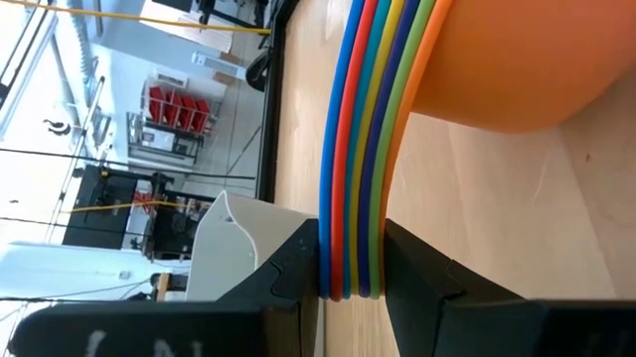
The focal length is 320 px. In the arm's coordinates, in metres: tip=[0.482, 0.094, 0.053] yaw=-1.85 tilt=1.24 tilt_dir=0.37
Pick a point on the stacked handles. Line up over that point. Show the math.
Stacked handles: pixel (354, 268)
Where the gripper would land: (475, 261)
Gap right in the image ~ 0.015 m, ignoring height (the point only appears left of the landing spot because of the viewpoint)
Gap up in the image ~ -0.015 m
Image right, in the arm's axes = (cos(yaw), sin(yaw)) = (cos(-1.85), sin(-1.85)) = (-0.276, -0.961)
Image up, in the arm's axes = (-sin(yaw), cos(yaw)) = (0.961, -0.276)
Move = gap right * image right + gap up * image up = 0.015 * (-0.276, -0.961) + (-0.015) * (0.961, -0.276) = (-0.019, -0.010) m
Target = tip + move = (0.482, 0.094) + (-0.019, -0.010) = (0.463, 0.084) m
Length of the move = sqrt((-0.019)**2 + (-0.010)**2) = 0.021 m
Lined up before the move (within 0.02 m)? 0.021 >= 0.02, so no
